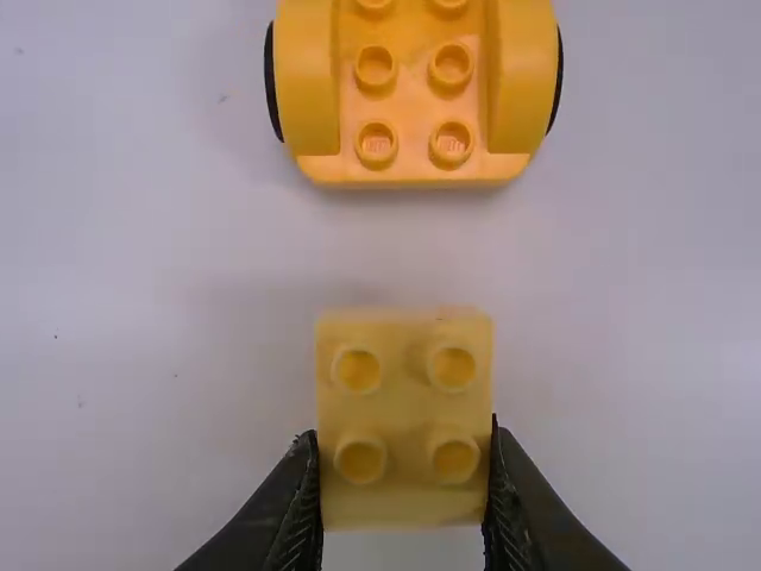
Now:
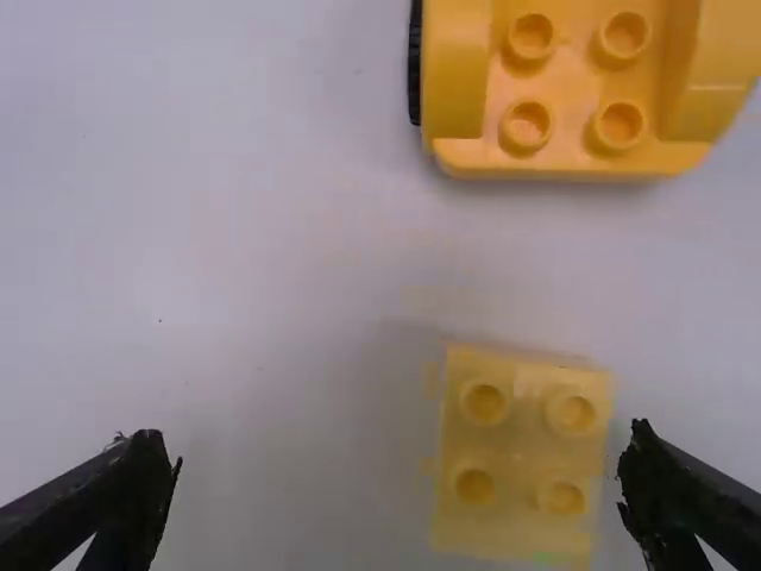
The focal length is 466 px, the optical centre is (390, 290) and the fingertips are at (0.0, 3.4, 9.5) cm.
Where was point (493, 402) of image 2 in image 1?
[368, 367]
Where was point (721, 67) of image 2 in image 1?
[523, 93]
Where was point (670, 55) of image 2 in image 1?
[491, 81]
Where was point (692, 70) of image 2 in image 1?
[501, 96]
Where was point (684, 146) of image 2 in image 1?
[510, 157]
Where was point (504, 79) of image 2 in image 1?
[355, 102]
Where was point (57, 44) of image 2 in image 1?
out of view
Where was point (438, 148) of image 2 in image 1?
[301, 164]
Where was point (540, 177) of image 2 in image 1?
[398, 186]
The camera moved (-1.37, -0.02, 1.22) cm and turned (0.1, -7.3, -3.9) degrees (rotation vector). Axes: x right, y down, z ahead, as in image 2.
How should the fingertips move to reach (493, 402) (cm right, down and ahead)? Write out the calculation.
Match in image 1: (368, 367)
Lens distortion: small
Corrected for the turn = (368, 367) rotated by (-0.1, 7.3, 3.9) degrees = (422, 368)
Shift in x = 422 - 493 = -71 px
Pixels from centre = 422 - 390 = 32 px
Depth = (focal length * move right - pixels from centre * move ahead) / shift = (466 * (-1.37) - 32 * 1.22) / (-71) = (-638.42 - 39.04) / (-71) = -677.46 / (-71) = 9.5 cm
Right of the camera = (x - centre x) * depth / focal length = (493 - 390) * 9.5 / 466 = 2.1 cm
Down from the camera = (y - centre y) * depth / focal length = (402 - 290) * 9.5 / 466 = 2.3 cm
From the fingertips = (right, down, depth) - fingertips = (2.1, 2.3, 9.5) - (0.0, 3.4, 9.5) = (2.1, -1.1, 0.0) cm
Would the fingertips close on that exact spot? maybe
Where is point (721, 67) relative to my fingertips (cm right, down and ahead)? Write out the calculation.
Match in image 1: (523, 93)
Lens distortion: small
Corrected for the turn = (523, 93) rotated by (-0.1, 7.3, 3.9) degrees = (604, 96)
Shift in x = 604 - 721 = -117 px
Pixels from centre = 604 - 390 = 214 px
Depth = (focal length * move right - pixels from centre * move ahead) / shift = (466 * (-1.37) - 214 * 1.22) / (-117) = (-638.42 - 261.08) / (-117) = -899.5 / (-117) = 7.7 cm
Right of the camera = (x - centre x) * depth / focal length = (721 - 390) * 7.7 / 466 = 5.5 cm
Down from the camera = (y - centre y) * depth / focal length = (67 - 290) * 7.7 / 466 = -3.7 cm
From the fingertips = (right, down, depth) - fingertips = (5.5, -3.7, 7.7) - (0.0, 3.4, 9.5) = (5.5, -7.1, -1.8) cm
Would the fingertips close on that exact spot? no
